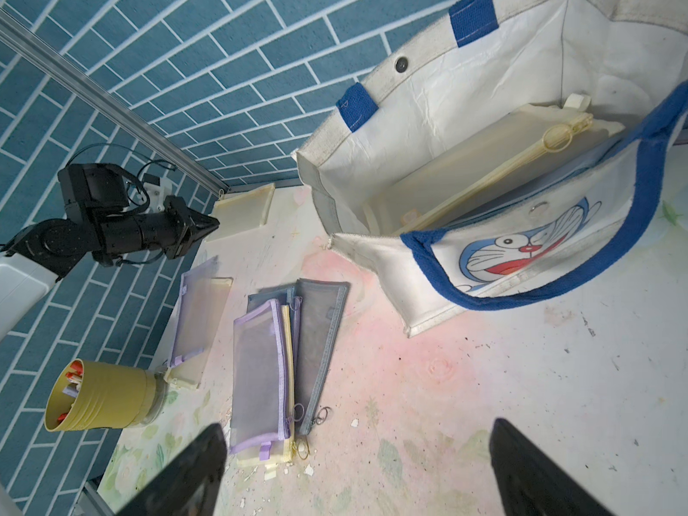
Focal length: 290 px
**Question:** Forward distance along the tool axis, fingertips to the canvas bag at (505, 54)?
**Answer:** Approximately 305 mm

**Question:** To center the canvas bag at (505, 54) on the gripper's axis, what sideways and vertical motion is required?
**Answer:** Right 161 mm / up 138 mm

